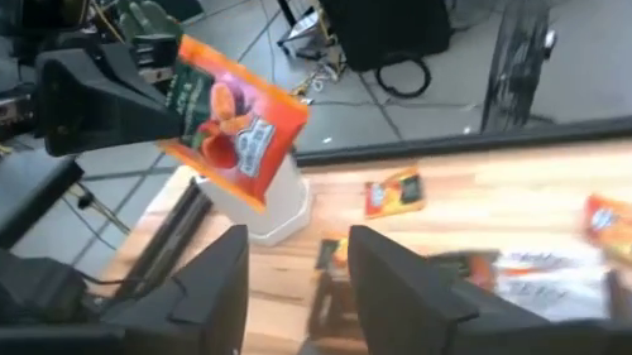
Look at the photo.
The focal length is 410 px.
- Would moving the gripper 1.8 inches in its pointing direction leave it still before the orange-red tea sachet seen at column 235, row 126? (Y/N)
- Y.
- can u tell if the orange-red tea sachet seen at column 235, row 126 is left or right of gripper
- My answer: left.
